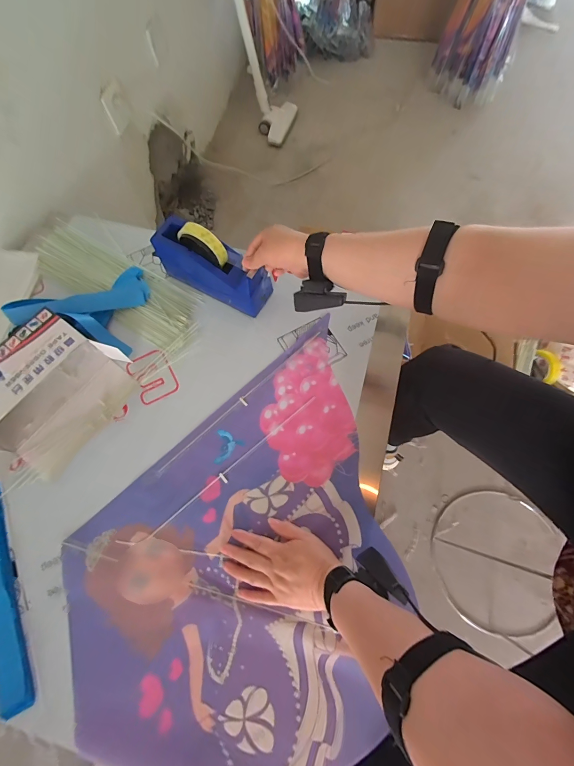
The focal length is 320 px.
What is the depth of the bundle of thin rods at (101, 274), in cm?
61.7
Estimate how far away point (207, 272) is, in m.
0.525
